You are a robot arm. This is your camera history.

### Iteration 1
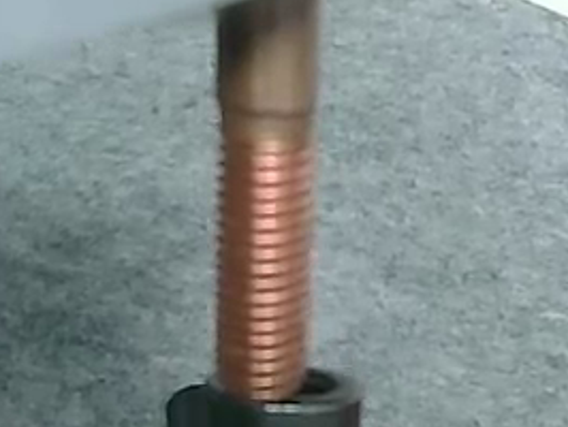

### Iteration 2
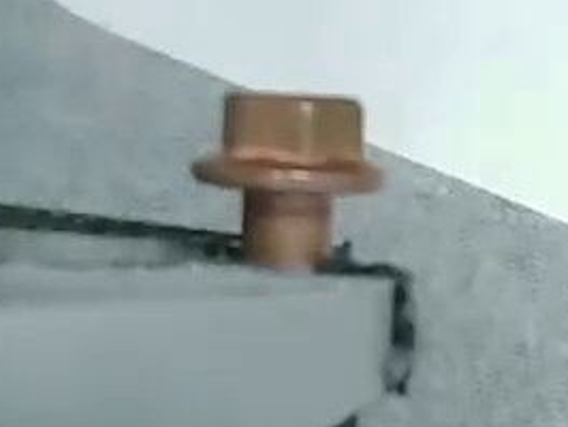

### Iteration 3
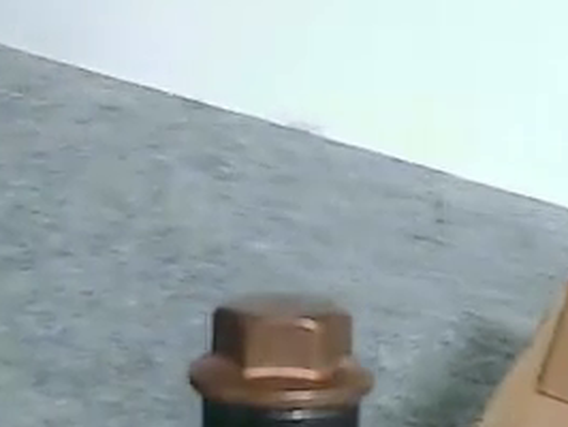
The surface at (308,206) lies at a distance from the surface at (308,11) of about 10.3 centimeters.
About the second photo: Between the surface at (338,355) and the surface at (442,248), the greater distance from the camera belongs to the surface at (442,248).
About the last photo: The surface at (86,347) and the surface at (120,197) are 10.4 centimeters apart.
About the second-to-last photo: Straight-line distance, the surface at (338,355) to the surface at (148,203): 36.6 centimeters.
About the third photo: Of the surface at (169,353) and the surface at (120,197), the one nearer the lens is the surface at (169,353).
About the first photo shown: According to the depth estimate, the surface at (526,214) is 34.5 centimeters from the camera.
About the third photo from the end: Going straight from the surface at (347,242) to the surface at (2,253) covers 10.9 centimeters.
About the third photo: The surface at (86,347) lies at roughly 32.8 centimeters from the camera.
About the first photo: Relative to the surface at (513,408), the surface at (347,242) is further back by 5.6 centimeters.
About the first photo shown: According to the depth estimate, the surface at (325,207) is 33.5 centimeters from the camera.
